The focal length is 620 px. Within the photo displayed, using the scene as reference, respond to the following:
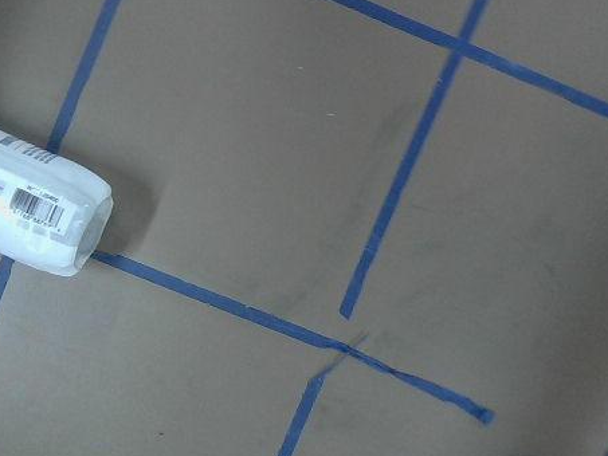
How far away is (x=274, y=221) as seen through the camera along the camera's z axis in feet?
1.542

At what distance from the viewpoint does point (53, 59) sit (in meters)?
0.451

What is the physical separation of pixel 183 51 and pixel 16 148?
13.8 centimetres

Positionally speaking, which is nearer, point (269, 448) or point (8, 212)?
point (8, 212)

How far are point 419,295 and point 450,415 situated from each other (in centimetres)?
9.7

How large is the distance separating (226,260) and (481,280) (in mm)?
195

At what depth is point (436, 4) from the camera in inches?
18.60

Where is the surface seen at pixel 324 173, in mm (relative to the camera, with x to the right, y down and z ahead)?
(15, -41, 471)

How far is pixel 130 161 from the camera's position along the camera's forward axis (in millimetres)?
460

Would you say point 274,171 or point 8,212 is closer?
point 8,212

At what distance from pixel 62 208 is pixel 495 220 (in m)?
0.313

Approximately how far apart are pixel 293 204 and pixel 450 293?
0.138 metres

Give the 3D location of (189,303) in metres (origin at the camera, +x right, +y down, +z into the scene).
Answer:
(-0.086, 0.058, 0.468)

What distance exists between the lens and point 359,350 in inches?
18.87

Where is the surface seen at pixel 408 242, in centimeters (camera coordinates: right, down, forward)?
(7.9, 1.1, 47.9)

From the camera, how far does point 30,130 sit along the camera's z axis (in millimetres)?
453

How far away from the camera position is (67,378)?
0.463 meters

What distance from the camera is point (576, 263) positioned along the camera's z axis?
490 mm

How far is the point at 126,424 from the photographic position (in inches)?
18.41

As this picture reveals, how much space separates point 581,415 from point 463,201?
192mm

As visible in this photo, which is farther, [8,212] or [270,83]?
[270,83]
